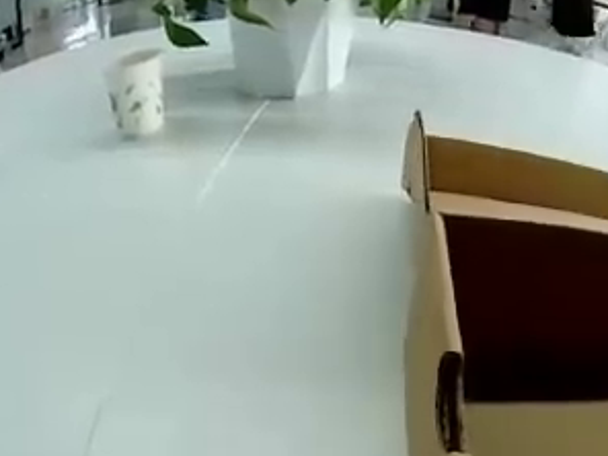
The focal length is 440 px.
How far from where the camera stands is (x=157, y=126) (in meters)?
0.454

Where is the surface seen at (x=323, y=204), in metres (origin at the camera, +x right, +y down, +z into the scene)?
(0.014, -0.017, 0.319)

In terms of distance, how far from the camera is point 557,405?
0.165 metres

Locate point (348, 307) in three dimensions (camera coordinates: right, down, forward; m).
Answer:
(0.025, 0.044, 0.238)

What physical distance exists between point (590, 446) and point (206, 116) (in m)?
0.466

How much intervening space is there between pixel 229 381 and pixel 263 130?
28.0 cm

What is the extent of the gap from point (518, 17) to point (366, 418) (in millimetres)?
3079

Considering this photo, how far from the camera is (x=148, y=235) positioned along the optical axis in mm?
308

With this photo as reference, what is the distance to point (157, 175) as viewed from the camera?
0.377 m

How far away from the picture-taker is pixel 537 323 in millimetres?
164

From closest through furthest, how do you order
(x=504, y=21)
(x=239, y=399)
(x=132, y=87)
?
(x=239, y=399), (x=132, y=87), (x=504, y=21)

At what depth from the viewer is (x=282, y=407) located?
19.2 centimetres

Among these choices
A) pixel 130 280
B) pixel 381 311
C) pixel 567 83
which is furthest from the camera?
pixel 567 83

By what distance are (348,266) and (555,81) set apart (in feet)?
1.975

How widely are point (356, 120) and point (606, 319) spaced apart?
1.093 feet

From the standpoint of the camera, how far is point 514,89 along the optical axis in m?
0.558

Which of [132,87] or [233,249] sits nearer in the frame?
[233,249]

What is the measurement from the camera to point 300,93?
19.38 inches

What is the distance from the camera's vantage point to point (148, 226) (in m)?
0.316

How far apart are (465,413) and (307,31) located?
403mm

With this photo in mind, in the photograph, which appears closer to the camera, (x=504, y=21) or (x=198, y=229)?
(x=198, y=229)

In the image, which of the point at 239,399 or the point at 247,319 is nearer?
the point at 239,399

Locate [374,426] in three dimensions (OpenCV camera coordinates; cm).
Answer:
(2.9, 8.9, 17.9)
